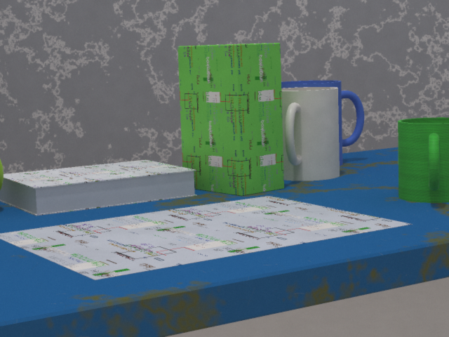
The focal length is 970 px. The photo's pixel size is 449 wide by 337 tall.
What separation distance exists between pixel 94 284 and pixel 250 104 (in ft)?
1.297

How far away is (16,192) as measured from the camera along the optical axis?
987 millimetres

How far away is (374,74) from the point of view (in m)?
4.430

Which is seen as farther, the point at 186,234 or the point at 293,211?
the point at 293,211

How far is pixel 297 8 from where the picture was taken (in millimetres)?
4465

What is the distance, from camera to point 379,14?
438.9cm

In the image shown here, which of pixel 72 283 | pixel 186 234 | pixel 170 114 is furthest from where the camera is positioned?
pixel 170 114

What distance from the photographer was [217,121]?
40.38 inches

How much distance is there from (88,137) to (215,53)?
3.806m

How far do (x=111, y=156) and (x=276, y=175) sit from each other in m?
3.760

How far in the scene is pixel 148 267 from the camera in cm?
70.3

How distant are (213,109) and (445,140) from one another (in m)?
0.248

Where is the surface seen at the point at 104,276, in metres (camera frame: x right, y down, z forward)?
(-0.084, 0.076, 0.680)

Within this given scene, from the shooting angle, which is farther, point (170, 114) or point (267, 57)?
point (170, 114)

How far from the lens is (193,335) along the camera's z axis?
2.826 meters

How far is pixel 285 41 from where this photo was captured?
177.01 inches

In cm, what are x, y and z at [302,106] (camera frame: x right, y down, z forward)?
(8.8, -7.0, 109.3)
